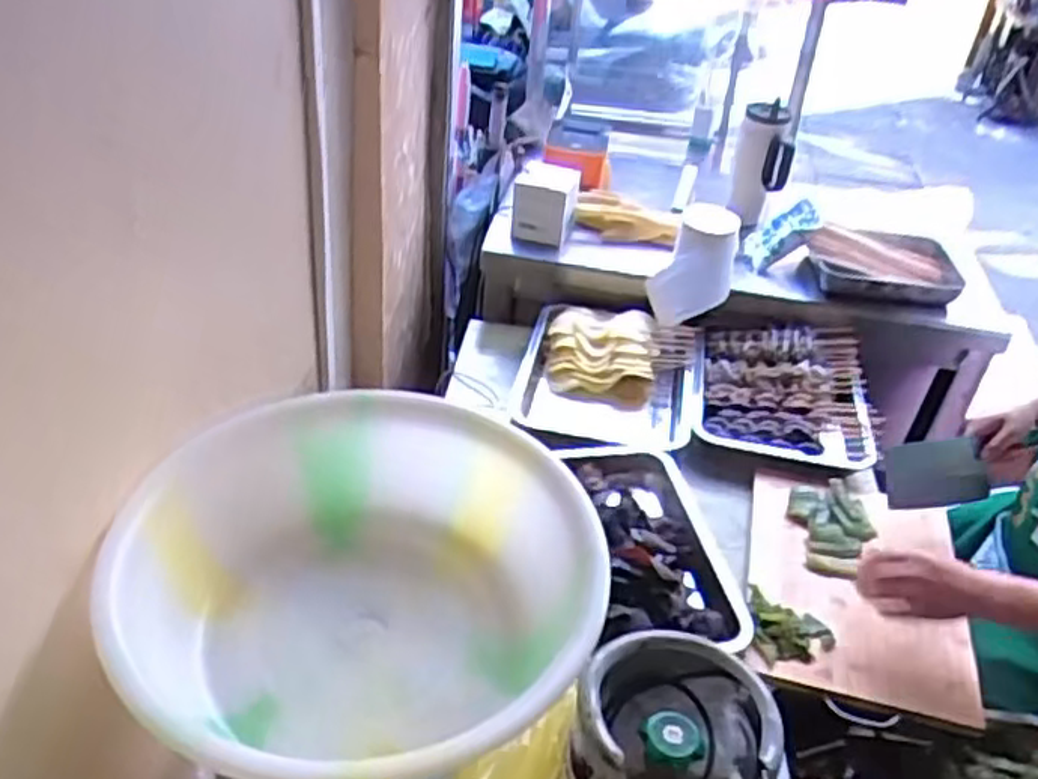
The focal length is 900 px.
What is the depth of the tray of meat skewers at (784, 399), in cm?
141.5
